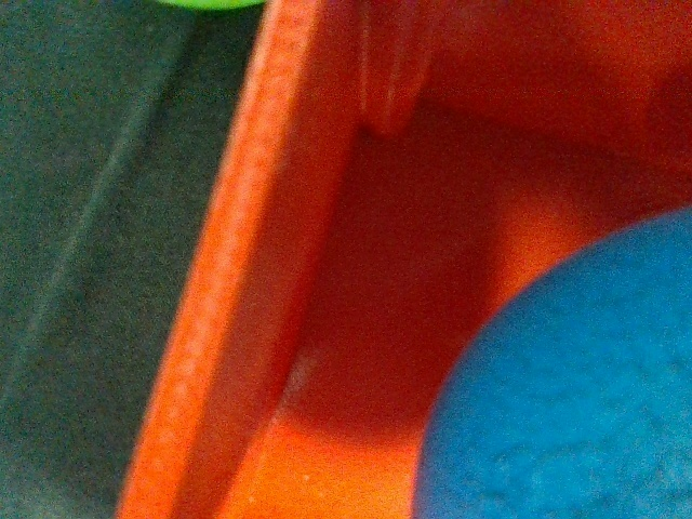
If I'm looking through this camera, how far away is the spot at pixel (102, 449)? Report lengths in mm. 125 mm
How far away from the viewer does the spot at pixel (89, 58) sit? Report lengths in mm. 125 mm
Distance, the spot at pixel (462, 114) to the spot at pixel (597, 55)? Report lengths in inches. 1.5 in
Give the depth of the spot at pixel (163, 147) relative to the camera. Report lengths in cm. 12.4 cm
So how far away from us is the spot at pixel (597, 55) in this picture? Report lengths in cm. 8.4 cm
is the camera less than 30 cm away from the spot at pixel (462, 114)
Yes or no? yes
